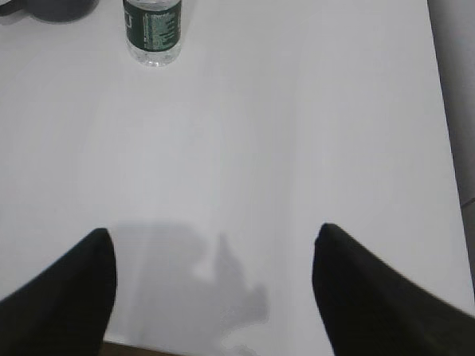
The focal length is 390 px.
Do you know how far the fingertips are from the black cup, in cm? From the end effector fingertips to the black cup it is 37.8 centimeters.
